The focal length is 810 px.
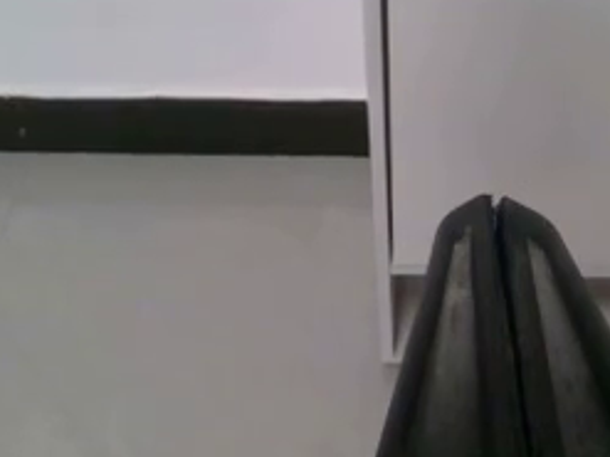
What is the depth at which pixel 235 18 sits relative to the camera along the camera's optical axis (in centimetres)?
67.6

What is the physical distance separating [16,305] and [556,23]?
49.3 centimetres

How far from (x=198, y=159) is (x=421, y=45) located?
0.399 meters

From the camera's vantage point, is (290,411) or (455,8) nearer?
(455,8)

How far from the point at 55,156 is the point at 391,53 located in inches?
18.52

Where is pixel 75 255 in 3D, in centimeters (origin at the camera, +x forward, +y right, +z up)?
(71.3, -18.9, -2.3)

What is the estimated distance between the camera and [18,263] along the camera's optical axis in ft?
2.339

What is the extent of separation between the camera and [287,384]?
0.619 m

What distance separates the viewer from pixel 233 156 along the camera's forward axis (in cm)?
76.3

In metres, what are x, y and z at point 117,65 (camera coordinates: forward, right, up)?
(0.720, -0.155, 0.137)

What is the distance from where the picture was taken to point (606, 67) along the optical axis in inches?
15.55

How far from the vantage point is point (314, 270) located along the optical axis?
68.1 cm

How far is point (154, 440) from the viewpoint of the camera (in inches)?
23.63

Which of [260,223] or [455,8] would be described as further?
[260,223]

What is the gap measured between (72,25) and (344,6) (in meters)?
0.223

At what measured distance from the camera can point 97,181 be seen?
76.2 centimetres

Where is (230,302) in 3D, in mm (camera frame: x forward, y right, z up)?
(670, -58, -60)

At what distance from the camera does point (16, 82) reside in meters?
0.743

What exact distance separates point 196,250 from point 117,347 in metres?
0.105

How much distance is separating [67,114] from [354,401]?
0.366 m
